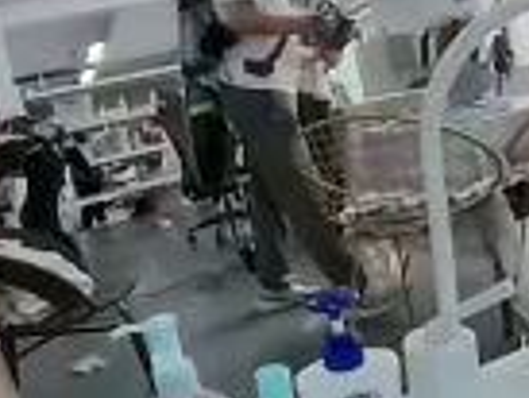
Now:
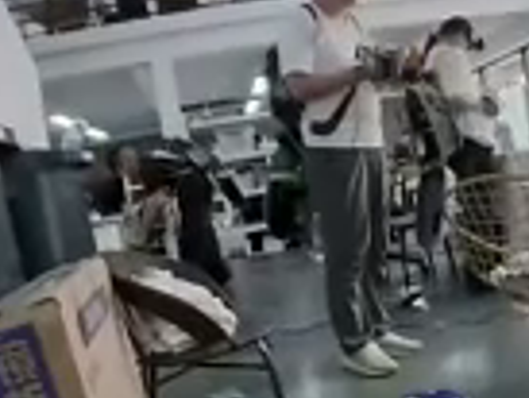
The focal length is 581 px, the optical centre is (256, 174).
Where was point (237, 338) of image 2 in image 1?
[97, 301]
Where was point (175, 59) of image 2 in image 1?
[5, 28]
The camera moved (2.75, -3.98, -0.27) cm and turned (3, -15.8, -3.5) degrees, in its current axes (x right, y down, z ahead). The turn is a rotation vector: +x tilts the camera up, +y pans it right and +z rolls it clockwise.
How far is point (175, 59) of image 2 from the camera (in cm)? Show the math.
Match in image 1: (5, 28)
Lens distortion: too large to triangulate
Estimated depth ≈ 580.1 cm
